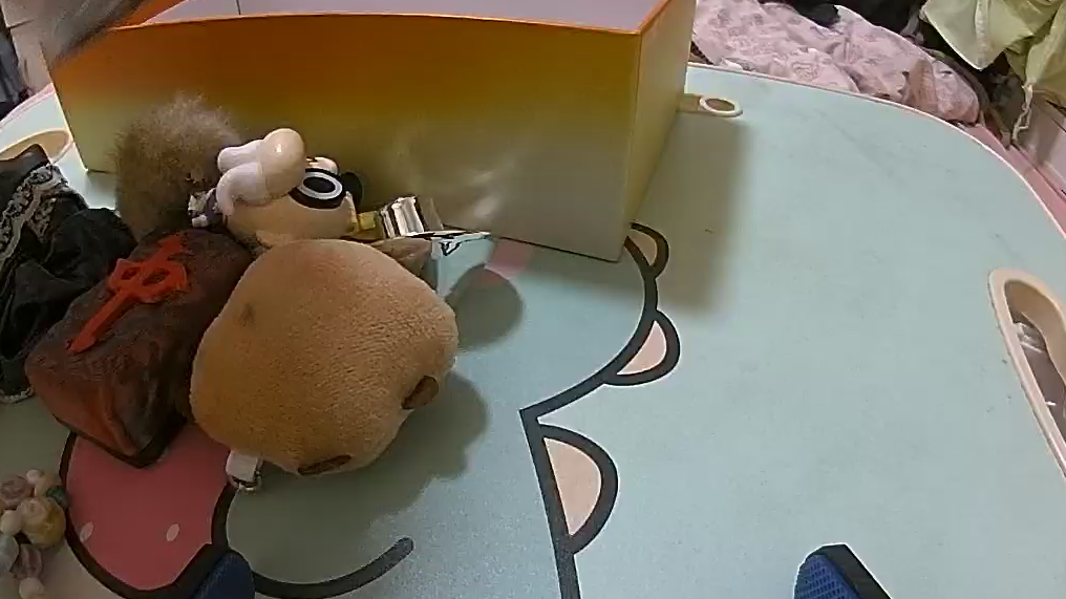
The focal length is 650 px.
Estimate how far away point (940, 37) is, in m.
0.785
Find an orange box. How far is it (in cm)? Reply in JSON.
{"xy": [498, 75], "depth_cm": 14.6}
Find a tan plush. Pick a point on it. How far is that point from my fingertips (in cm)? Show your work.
Where the fingertips would meet: pixel (525, 547), depth ≈ 12.9 cm
Tan plush: pixel (328, 344), depth ≈ 11.3 cm
Forward = object depth - fingertip depth = 11.3 - 12.9 = -1.6 cm
Right of the fingertips ≈ -3.6 cm
Down from the fingertips ≈ -4.1 cm
Straight-line distance = √(forward² + right² + down²) = √((-1.6)² + (-3.6)² + (-4.1)²) = 5.7 cm
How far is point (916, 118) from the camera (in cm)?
25.3
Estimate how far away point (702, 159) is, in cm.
21.4
